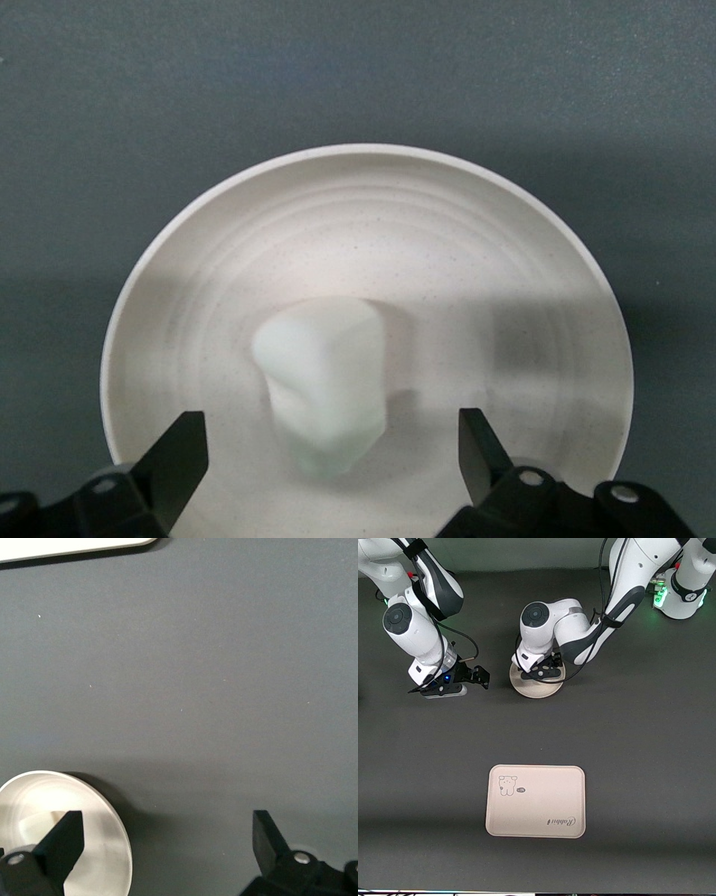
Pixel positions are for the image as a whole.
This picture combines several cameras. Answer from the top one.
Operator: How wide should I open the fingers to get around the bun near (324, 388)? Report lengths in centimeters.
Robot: 5.1 centimetres
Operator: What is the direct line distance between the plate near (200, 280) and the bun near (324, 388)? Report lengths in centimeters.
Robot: 6.7 centimetres
